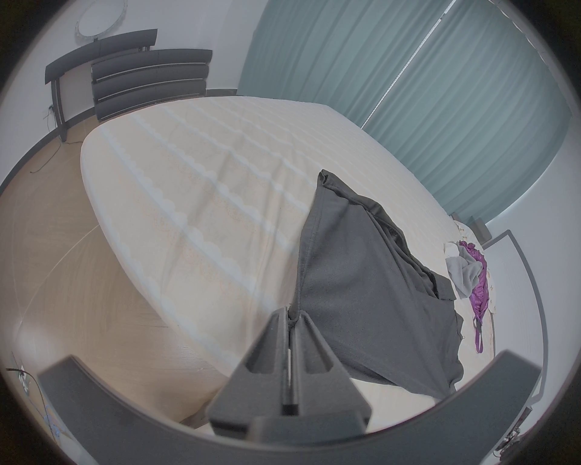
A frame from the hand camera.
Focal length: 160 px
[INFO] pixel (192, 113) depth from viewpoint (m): 0.287
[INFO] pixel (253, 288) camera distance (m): 0.162
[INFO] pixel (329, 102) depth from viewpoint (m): 1.242
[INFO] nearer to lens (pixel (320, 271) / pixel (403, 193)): pixel (320, 271)
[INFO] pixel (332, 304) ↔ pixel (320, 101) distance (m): 1.797
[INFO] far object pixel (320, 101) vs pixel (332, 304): pixel (320, 101)
